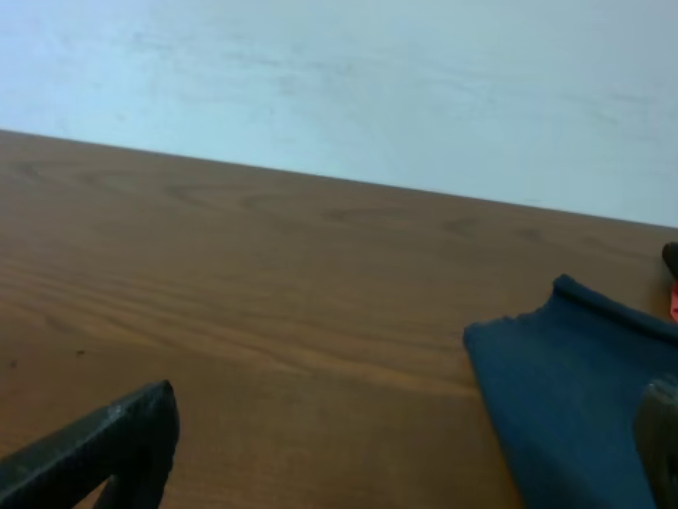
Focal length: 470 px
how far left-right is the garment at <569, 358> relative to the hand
Roughly 12.4 centimetres to the right.
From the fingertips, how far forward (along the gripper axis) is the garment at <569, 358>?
21.5 centimetres more.
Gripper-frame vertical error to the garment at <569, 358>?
Shift 15.1 centimetres down.
